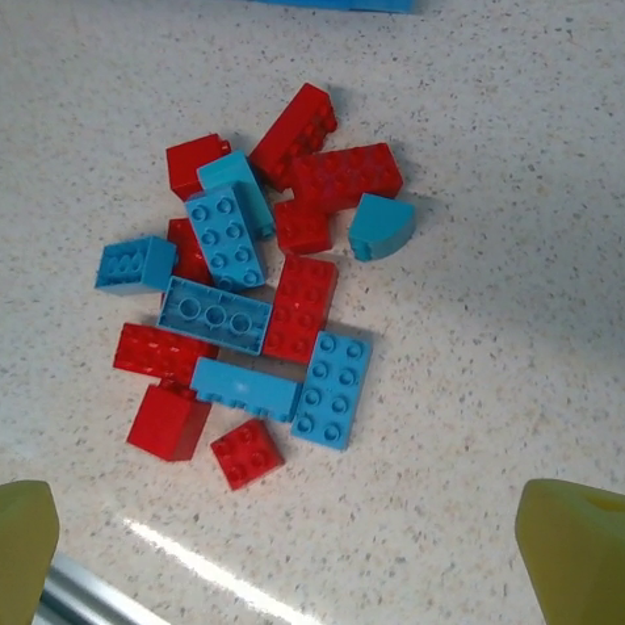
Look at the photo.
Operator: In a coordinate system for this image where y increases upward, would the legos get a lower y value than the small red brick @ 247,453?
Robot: No.
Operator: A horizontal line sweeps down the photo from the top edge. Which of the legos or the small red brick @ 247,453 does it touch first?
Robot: The legos.
